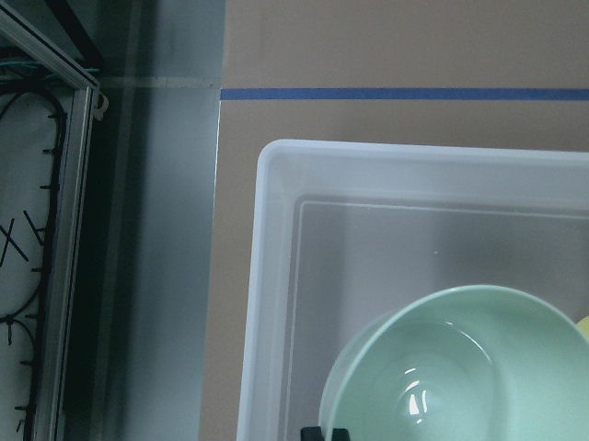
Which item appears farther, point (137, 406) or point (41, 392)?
point (137, 406)

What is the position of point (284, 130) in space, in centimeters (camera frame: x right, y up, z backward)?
(-0.8, 7.6, -35.0)

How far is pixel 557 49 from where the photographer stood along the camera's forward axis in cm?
33.7

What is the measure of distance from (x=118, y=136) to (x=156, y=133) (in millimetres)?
121

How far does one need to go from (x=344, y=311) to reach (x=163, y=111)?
1119 millimetres

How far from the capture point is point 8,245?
3.736 feet

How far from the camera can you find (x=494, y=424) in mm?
224

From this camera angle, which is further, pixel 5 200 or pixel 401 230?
pixel 5 200

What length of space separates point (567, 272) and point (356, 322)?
158mm

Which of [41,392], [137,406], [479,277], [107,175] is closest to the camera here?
[479,277]

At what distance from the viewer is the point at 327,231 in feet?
1.09

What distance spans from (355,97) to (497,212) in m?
0.14

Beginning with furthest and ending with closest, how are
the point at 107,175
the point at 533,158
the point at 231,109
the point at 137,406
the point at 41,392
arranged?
the point at 107,175
the point at 137,406
the point at 41,392
the point at 231,109
the point at 533,158

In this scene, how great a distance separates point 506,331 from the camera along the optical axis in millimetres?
214

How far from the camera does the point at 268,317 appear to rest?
0.26 meters

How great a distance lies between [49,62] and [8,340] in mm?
705

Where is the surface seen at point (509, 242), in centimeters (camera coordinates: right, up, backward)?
(16.0, -1.4, -31.9)

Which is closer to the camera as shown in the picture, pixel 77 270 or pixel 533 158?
pixel 533 158

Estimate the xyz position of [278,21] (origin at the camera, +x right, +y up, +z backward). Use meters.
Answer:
(-0.014, 0.172, -0.364)

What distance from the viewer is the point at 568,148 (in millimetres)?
326

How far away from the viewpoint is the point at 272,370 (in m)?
0.32

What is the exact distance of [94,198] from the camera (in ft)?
4.12

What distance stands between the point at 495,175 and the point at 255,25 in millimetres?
233
